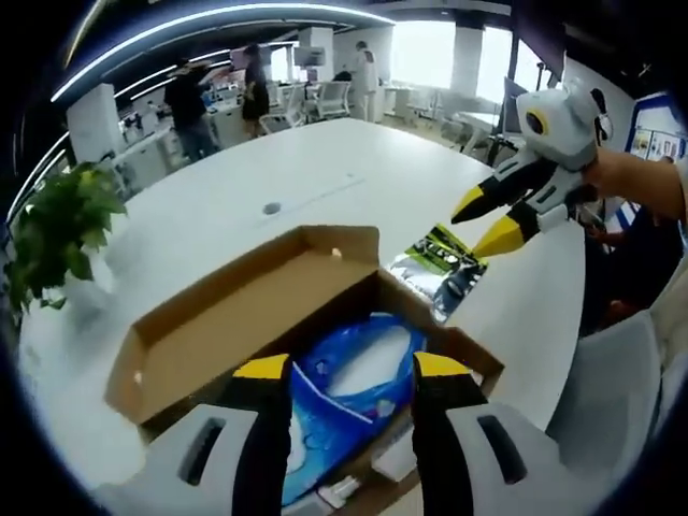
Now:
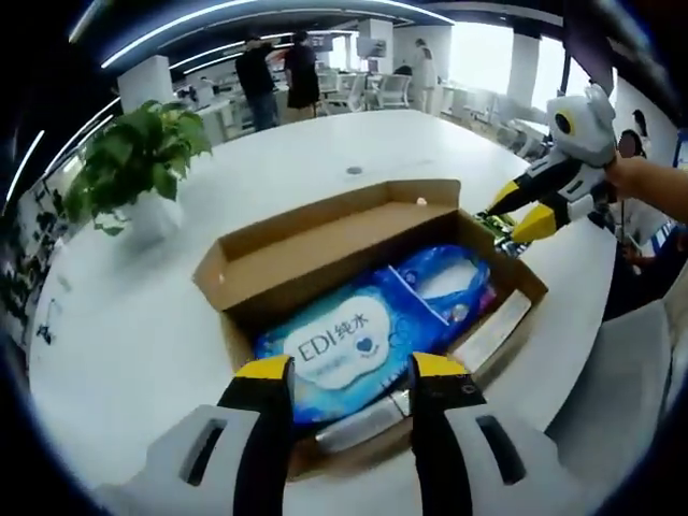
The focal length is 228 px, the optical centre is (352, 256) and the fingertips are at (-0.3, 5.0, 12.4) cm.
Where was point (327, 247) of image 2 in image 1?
[236, 334]
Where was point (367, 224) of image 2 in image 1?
[279, 290]
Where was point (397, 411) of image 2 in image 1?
[325, 505]
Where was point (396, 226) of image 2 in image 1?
[306, 304]
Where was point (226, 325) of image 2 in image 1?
[146, 441]
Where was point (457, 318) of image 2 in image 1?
[382, 414]
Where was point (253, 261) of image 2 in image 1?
[170, 349]
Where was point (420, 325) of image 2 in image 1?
[337, 426]
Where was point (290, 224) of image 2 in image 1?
[201, 297]
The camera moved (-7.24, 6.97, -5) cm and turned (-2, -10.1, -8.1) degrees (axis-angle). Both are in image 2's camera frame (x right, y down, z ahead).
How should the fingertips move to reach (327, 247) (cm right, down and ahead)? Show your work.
In image 1: (236, 334)
Lens distortion: too large to triangulate
Depth by eye ≈ 25.2 cm
Right of the camera = (x − centre x) × depth / focal length = (327 − 352) × 25.2 / 228 = -2.8 cm
Down from the camera = (y − centre y) × depth / focal length = (247 − 256) × 25.2 / 228 = -1.0 cm
Offset = (right, down, depth) − fingertips = (-2.8, -1.0, 25.2) − (-0.3, 5.0, 12.4) = (-2.5, -6.0, 12.8) cm
Is that point where the fingertips would close? no
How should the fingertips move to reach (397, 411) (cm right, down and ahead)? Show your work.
In image 1: (325, 505)
Lens distortion: too large to triangulate
Depth by eye ≈ 16.5 cm
Right of the camera ≈ 4.0 cm
Down from the camera ≈ 13.7 cm
Offset = (right, down, depth) − fingertips = (4.0, 13.7, 16.5) − (-0.3, 5.0, 12.4) = (4.3, 8.7, 4.1) cm
Is that point where the fingertips would close? no
